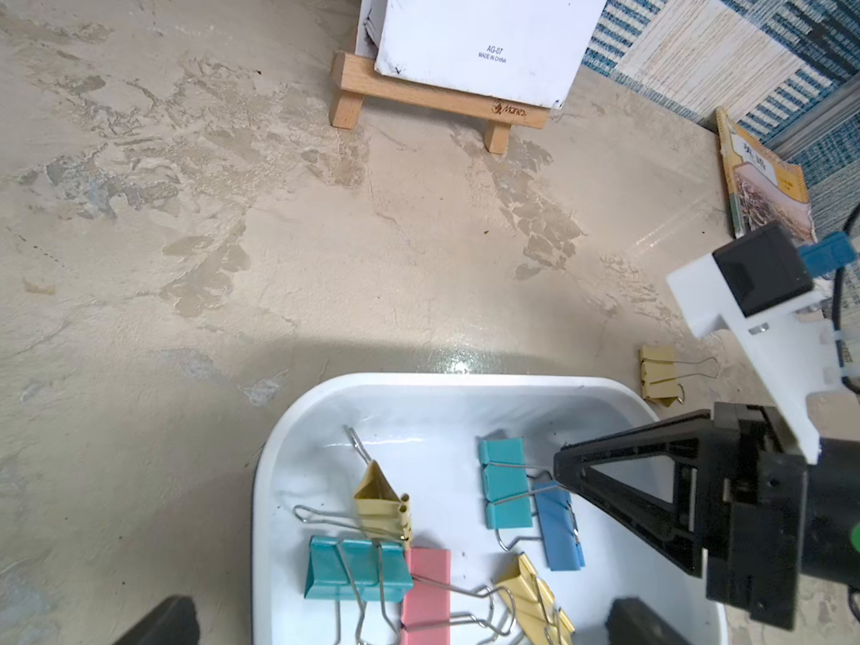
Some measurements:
<question>From the camera's view, which way should the upright yellow clip at (381, 506) be slid if it is meant to get closer to the flat yellow clip at (538, 610) sideways: left or right?</question>
<answer>Right.</answer>
<question>If they were exactly equal in size, which would fill more of the frame: the pink clip at (427, 607) or the loose yellow clip at (656, 373)?</question>
<answer>The pink clip.</answer>
<question>If this photo were printed on thin paper and viewed through the back against a light, would the blue clip at (559, 534) appear to the left or right of the upright yellow clip at (381, 506)?</question>
<answer>Left.</answer>
